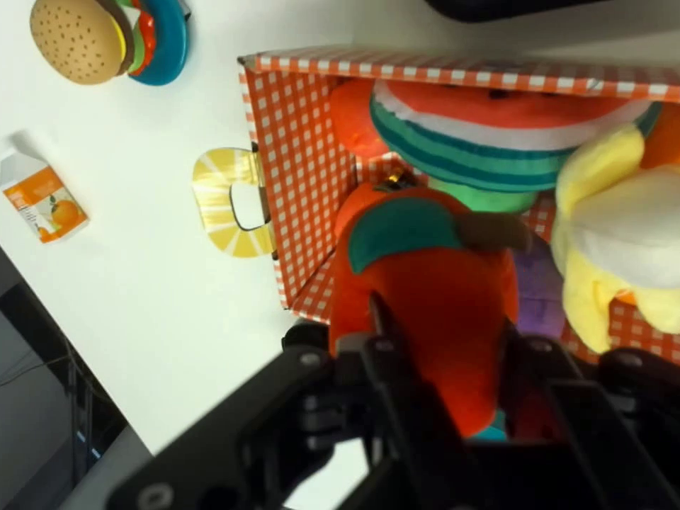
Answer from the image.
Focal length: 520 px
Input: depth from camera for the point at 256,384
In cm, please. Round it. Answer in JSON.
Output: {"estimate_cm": 11}
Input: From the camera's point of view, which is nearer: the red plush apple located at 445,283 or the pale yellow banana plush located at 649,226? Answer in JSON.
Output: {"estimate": "red plush apple"}
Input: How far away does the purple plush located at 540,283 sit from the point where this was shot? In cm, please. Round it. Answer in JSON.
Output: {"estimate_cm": 28}
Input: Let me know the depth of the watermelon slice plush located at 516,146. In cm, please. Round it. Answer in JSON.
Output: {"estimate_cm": 24}
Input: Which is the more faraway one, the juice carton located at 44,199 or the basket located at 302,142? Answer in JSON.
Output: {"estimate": "juice carton"}
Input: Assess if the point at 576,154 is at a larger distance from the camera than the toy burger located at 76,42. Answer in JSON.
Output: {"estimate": false}
